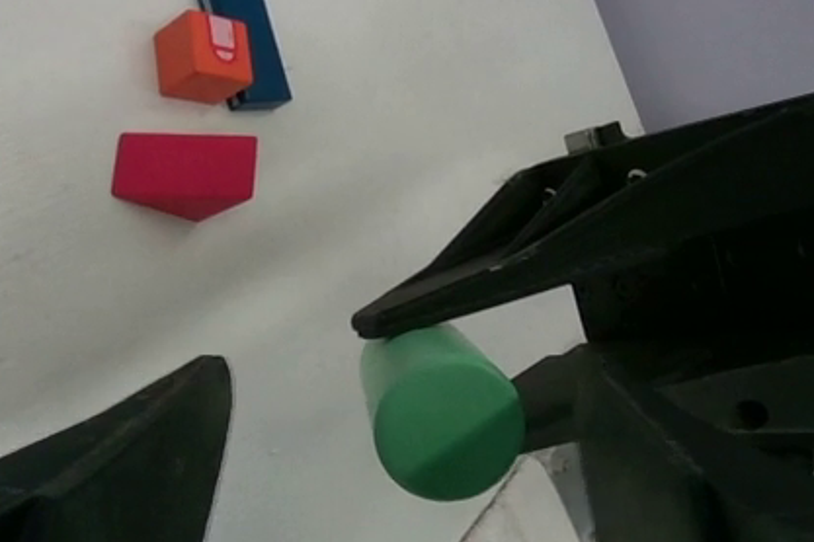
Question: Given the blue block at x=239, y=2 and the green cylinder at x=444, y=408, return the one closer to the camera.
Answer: the green cylinder

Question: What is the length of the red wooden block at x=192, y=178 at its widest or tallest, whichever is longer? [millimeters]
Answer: about 58 millimeters

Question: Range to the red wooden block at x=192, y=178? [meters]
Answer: about 0.32 meters

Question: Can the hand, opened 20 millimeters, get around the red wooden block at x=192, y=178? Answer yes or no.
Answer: no

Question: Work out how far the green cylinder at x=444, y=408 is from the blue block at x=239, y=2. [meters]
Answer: about 0.29 meters

